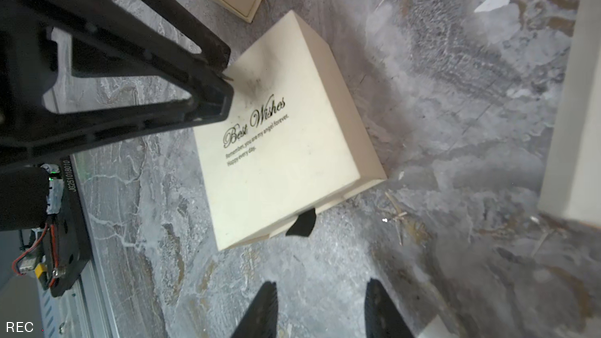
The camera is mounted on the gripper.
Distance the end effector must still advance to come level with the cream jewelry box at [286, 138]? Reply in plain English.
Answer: That'd be 42 millimetres.
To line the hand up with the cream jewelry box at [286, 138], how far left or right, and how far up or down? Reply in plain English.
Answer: Just 17 millimetres left and 38 millimetres up.
